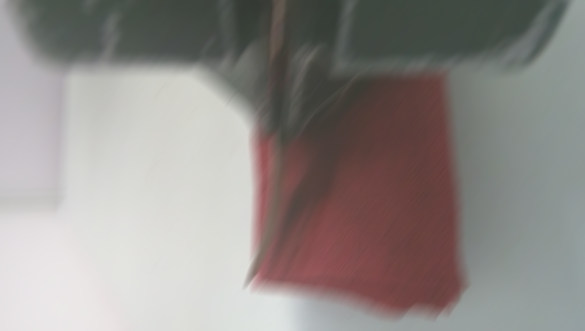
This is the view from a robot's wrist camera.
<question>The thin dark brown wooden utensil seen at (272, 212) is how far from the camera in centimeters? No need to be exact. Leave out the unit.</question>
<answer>13</answer>
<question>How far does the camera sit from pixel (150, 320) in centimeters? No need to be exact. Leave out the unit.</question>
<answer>31</answer>
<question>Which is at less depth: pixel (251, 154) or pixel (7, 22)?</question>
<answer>pixel (251, 154)</answer>
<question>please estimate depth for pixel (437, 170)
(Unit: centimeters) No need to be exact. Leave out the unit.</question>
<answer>9</answer>
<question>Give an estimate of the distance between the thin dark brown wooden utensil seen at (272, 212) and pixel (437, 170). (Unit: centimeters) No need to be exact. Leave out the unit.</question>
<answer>6</answer>
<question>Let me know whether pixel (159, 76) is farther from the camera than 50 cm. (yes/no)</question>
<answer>No.</answer>
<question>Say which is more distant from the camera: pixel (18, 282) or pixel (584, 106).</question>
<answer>pixel (18, 282)</answer>
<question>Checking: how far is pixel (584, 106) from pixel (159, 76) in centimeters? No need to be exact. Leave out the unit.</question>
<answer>30</answer>
